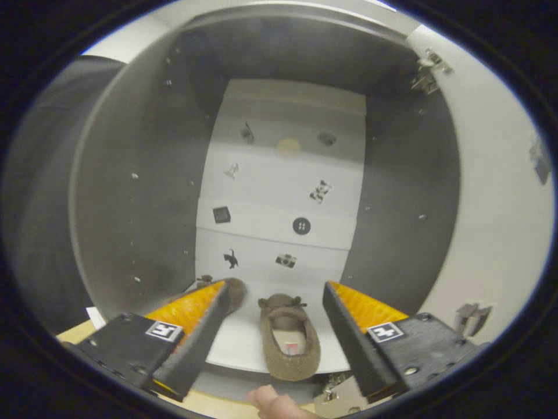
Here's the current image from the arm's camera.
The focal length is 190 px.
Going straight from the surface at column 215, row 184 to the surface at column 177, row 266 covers 8.4 inches.
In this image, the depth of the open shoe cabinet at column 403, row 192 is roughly 9.0 inches.
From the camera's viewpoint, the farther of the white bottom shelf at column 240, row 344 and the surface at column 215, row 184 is the surface at column 215, row 184.
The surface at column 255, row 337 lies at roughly 10.5 inches from the camera.
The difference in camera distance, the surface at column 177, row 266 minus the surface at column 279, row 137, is -3.0 inches.
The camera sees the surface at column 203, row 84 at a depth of 11.1 inches.
